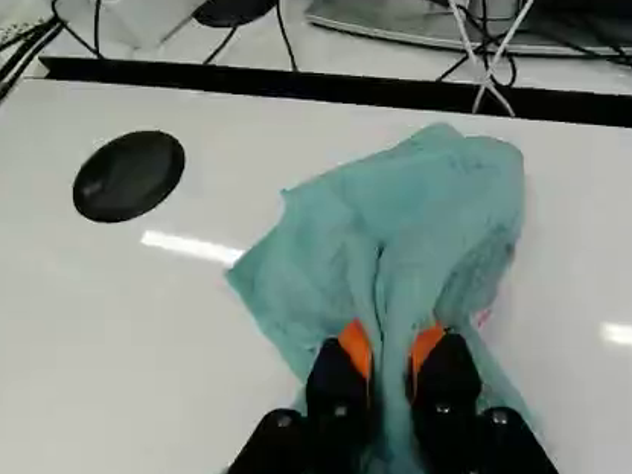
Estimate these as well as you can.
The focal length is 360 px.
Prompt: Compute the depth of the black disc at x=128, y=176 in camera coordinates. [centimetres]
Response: About 32.4 centimetres.

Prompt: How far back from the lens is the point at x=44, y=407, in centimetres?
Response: About 24.3 centimetres.

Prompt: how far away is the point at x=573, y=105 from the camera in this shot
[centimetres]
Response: About 25.6 centimetres.

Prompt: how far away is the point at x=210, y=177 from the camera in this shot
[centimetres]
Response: About 30.4 centimetres.

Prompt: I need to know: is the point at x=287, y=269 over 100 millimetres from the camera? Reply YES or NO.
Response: YES.

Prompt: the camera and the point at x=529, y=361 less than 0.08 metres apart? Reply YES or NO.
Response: NO.

